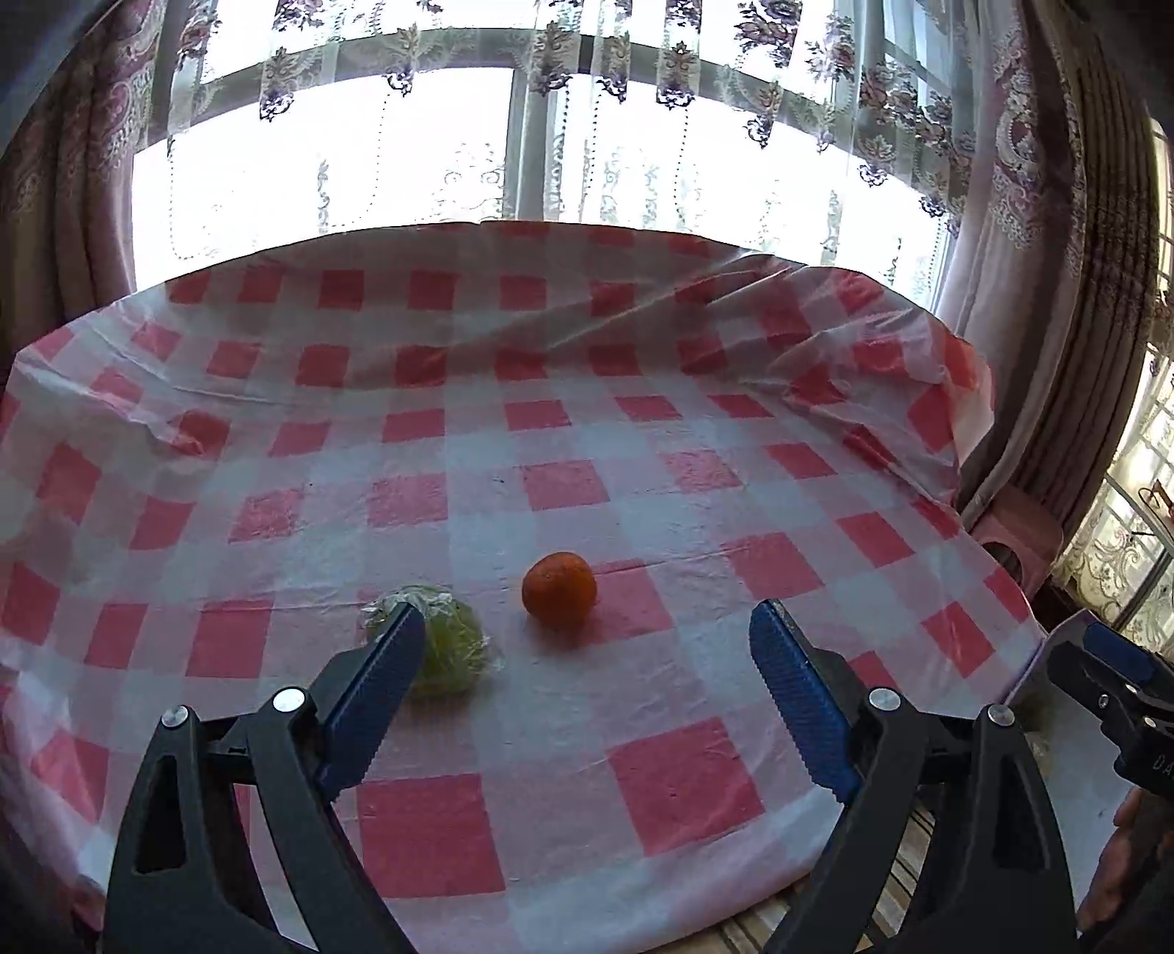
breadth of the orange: 36 mm.
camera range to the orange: 215 mm.
